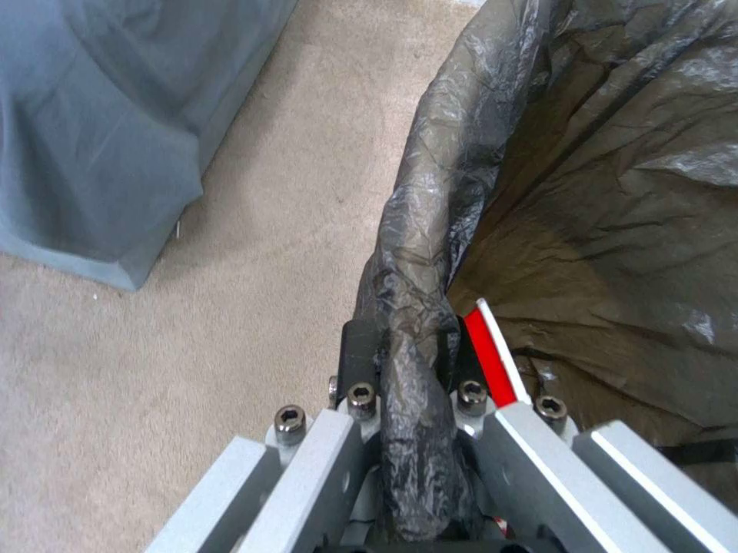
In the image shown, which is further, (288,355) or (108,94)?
(288,355)

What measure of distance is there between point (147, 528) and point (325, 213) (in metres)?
0.403

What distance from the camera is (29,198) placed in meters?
0.345

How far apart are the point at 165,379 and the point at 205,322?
7.6 cm

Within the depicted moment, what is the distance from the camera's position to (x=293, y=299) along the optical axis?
55.8 centimetres

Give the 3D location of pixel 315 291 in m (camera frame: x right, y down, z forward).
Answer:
(-0.078, 0.014, 0.566)

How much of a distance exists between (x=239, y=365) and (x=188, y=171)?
0.665 feet

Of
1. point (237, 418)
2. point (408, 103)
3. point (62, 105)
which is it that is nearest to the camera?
point (62, 105)

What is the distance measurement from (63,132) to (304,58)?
537 millimetres

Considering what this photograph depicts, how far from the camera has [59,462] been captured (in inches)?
17.96

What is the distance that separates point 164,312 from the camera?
0.544m

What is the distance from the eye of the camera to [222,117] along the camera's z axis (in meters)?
0.637

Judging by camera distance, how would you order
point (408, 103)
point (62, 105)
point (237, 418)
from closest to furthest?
point (62, 105)
point (237, 418)
point (408, 103)

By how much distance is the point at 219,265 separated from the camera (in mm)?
579

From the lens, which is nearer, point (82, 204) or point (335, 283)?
point (82, 204)

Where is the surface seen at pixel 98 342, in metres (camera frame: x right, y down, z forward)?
(-0.377, 0.066, 0.522)

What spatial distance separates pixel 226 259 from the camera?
1.919ft

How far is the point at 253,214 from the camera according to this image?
62.2cm

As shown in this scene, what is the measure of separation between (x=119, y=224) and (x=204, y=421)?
20.6 centimetres

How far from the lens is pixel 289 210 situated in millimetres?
627

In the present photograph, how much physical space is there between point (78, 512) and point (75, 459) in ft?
0.164

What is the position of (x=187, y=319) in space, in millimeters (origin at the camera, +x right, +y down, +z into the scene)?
(-260, 44, 540)
